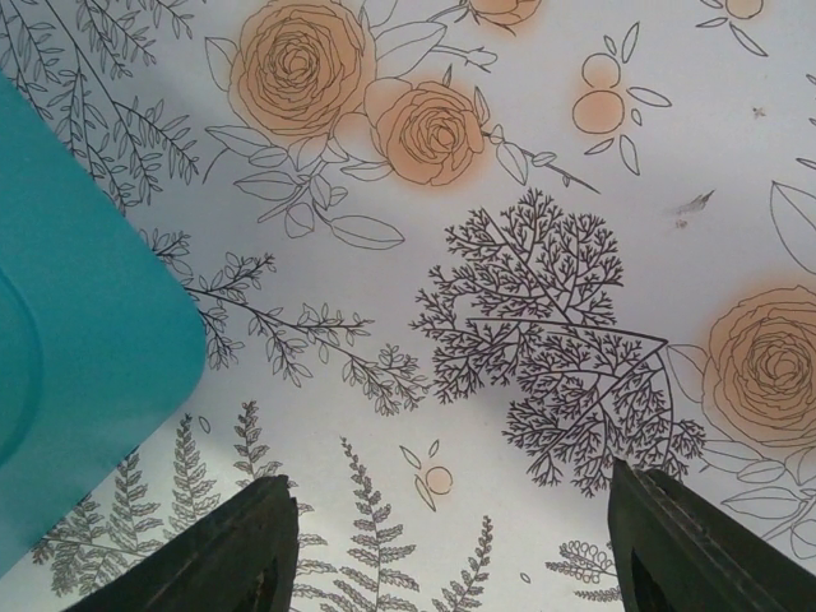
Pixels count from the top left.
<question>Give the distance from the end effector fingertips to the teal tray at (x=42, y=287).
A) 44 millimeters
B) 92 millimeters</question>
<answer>B) 92 millimeters</answer>
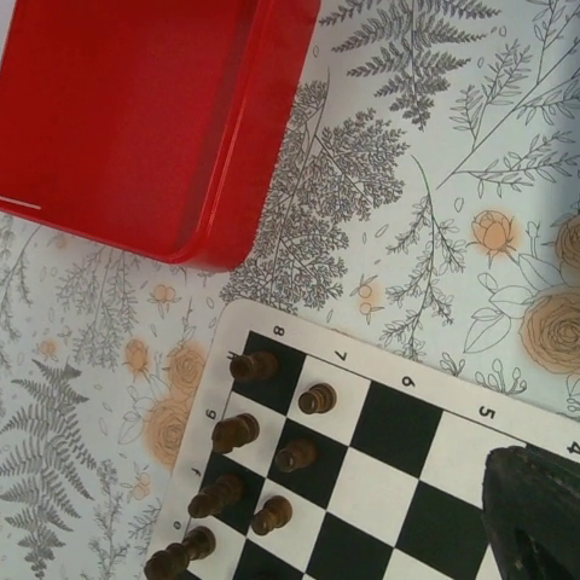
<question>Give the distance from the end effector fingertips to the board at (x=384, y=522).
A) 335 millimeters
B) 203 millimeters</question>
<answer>B) 203 millimeters</answer>
